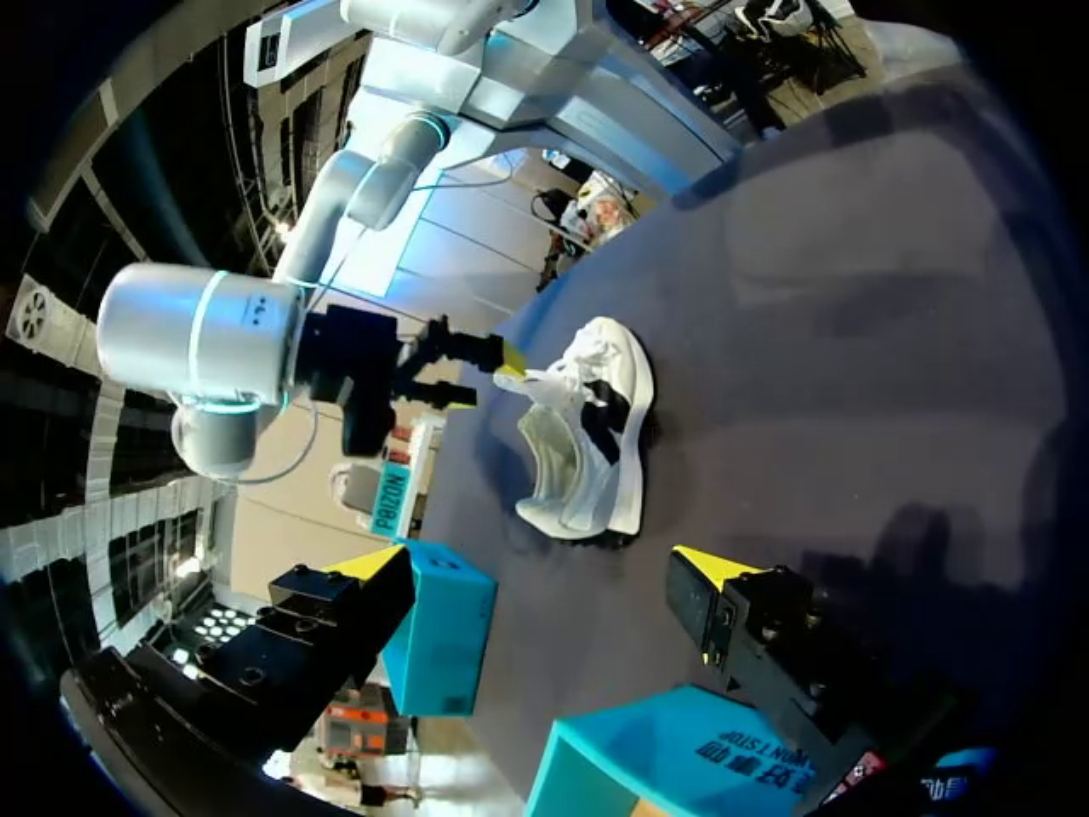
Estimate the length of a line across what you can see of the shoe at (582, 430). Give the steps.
Real size ≈ 21.2 cm
Edges: (569, 345), (598, 533)
Size in the image = √((598 − 569)² + (533 − 345)²) = 190 px
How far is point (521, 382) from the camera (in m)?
0.331
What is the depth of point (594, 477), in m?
0.350
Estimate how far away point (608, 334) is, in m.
0.416
